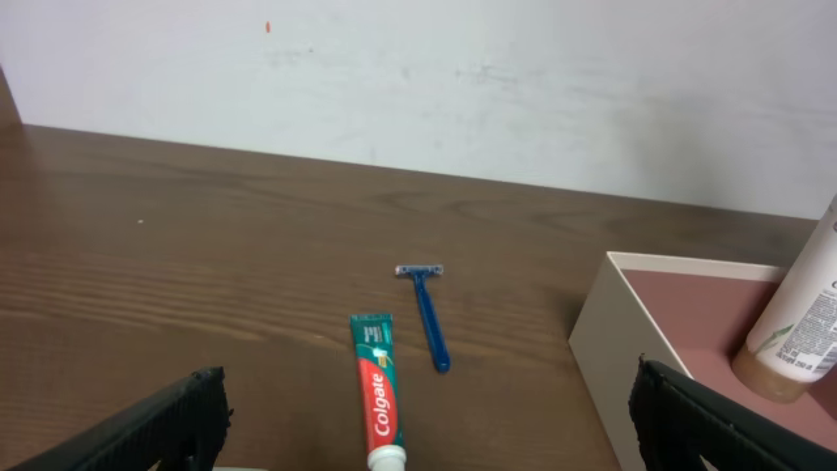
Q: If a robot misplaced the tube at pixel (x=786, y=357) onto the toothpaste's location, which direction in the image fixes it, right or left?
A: Right
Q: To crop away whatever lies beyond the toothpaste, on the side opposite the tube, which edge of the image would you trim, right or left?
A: Left
